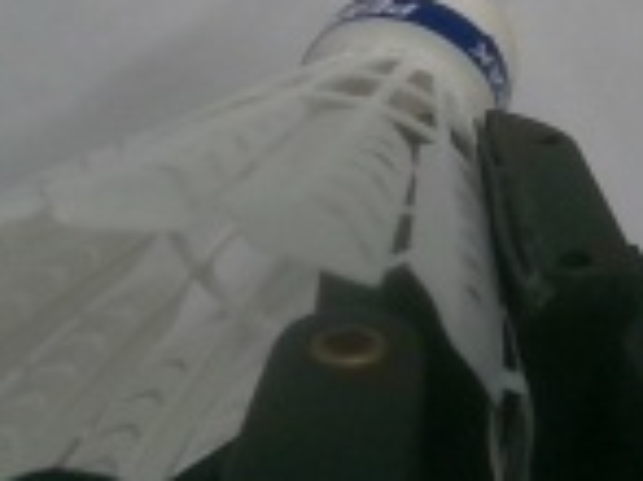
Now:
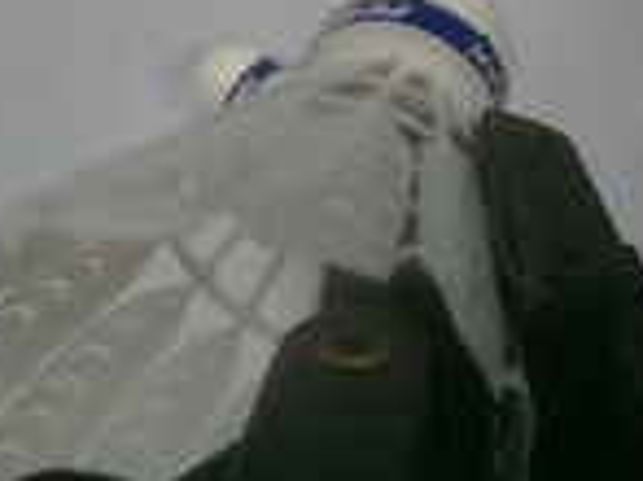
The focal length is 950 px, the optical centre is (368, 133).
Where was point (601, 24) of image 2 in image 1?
out of view
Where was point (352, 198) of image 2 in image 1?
moved
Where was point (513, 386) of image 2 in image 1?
on the gripper
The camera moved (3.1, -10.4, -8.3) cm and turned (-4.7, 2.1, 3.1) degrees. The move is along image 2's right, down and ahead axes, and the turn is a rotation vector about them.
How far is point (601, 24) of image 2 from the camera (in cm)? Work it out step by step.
In image 1: out of view, so can't triangulate
Depth by eye ~ 34.6 cm
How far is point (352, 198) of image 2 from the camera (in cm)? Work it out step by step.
In image 1: it moved, so can't triangulate
Depth by eye ~ 9.4 cm
